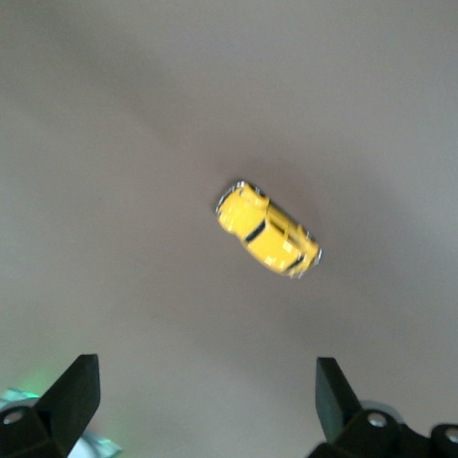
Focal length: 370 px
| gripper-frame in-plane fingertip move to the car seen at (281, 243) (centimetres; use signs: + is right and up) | [5, 3] |
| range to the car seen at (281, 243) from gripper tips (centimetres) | 19 |
